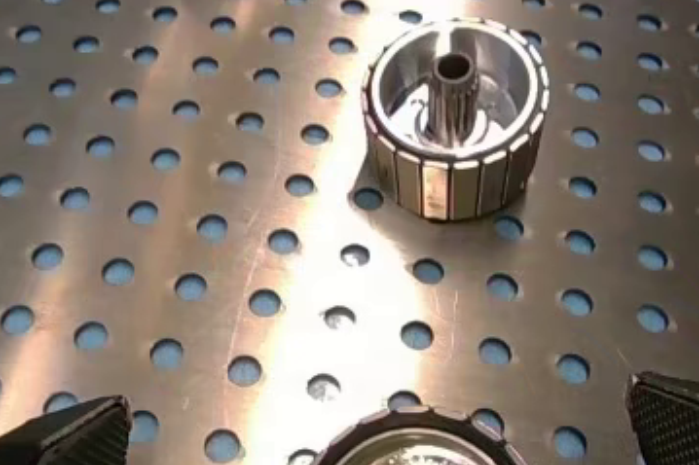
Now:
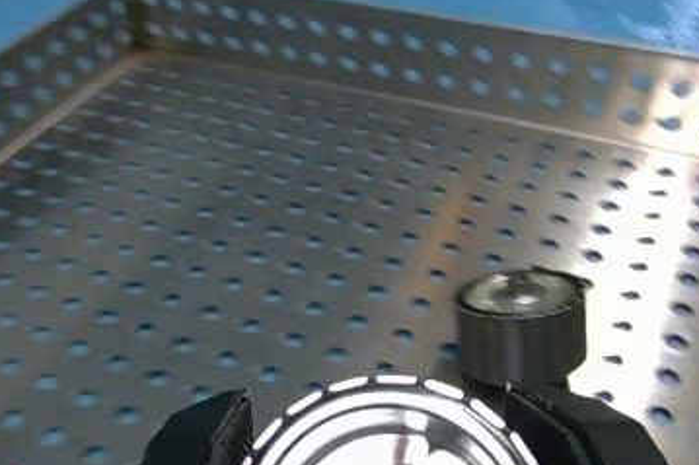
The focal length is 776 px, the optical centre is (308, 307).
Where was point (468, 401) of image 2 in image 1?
moved
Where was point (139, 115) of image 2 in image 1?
out of view
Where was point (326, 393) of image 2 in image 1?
moved
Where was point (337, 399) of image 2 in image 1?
moved
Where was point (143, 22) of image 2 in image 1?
out of view
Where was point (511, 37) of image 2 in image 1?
out of view
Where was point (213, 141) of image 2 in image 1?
out of view
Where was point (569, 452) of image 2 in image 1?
on the gripper
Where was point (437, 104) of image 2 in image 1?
out of view
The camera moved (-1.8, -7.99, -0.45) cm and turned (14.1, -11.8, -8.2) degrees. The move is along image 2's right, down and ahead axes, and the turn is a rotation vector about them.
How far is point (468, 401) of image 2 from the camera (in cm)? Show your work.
In image 1: it moved, so can't triangulate
Estimated depth ≈ 9.1 cm
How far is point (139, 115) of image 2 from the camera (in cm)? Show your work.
In image 1: out of view, so can't triangulate
Estimated depth ≈ 36.1 cm
